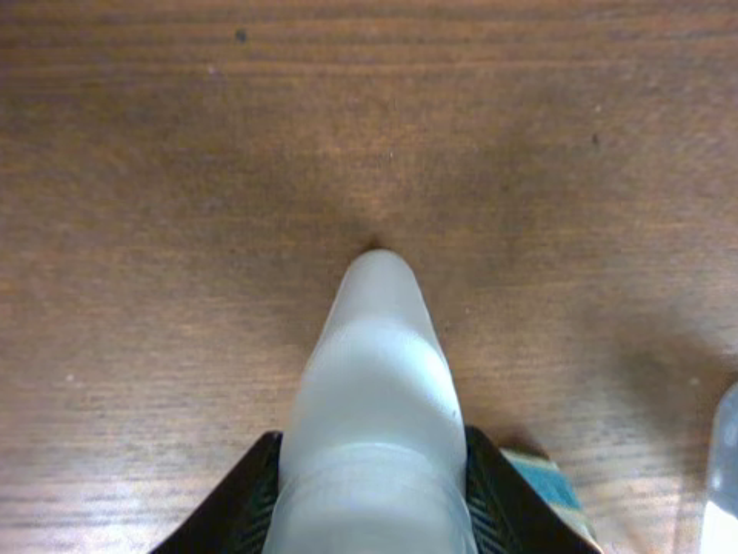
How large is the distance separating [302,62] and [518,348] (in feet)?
0.401

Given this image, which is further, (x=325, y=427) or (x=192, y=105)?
(x=192, y=105)

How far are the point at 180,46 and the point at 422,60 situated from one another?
7.9cm

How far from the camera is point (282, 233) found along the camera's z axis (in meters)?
0.173

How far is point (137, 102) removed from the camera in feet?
0.548

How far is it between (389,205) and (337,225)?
0.063ft

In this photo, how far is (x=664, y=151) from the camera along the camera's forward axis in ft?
0.532

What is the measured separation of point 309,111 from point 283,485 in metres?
0.125

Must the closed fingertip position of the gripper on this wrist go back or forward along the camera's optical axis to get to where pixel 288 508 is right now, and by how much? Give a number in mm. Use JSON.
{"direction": "back", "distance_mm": 27}

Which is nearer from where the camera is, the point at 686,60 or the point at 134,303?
the point at 686,60

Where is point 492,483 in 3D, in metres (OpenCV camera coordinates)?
(0.018, 0.029, 0.070)

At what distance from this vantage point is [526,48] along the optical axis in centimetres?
15.8

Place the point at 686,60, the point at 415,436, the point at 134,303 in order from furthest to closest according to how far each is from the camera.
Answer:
the point at 134,303, the point at 686,60, the point at 415,436

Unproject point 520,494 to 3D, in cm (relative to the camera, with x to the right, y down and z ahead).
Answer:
(2.1, 2.9, 6.7)

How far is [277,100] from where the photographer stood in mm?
164

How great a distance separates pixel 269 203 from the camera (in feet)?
0.561

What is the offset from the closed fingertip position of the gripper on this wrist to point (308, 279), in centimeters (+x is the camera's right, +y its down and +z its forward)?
(-2.2, -3.3, 8.0)

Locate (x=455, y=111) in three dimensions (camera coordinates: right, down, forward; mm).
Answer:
(28, -54, 163)

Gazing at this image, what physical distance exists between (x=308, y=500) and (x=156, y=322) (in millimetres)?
136

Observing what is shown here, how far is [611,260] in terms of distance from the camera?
6.69 inches

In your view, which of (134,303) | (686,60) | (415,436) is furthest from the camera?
(134,303)

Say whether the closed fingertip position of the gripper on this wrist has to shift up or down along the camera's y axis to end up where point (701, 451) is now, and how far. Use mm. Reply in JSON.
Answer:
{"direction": "down", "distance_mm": 31}

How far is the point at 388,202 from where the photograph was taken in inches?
6.66

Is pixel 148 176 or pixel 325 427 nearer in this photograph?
pixel 325 427

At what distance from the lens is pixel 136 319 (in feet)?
0.596

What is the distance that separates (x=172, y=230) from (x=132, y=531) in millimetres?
124

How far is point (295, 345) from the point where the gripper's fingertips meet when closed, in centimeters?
9.0
